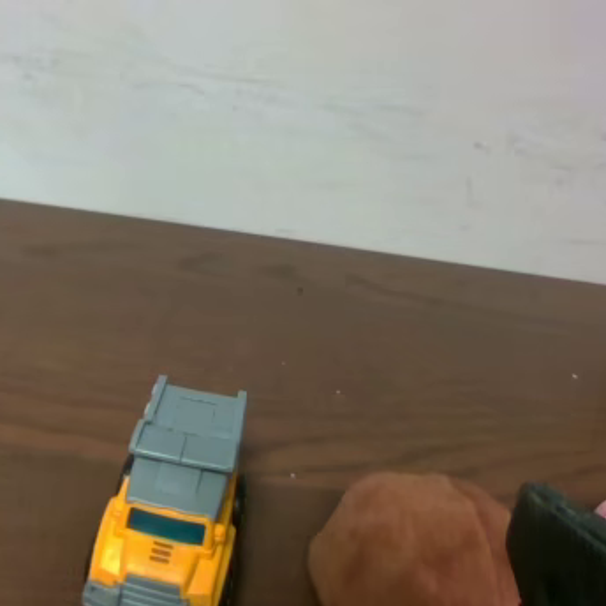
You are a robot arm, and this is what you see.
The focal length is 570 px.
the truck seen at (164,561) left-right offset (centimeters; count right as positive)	-2.5
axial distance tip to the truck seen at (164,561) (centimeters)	9.2
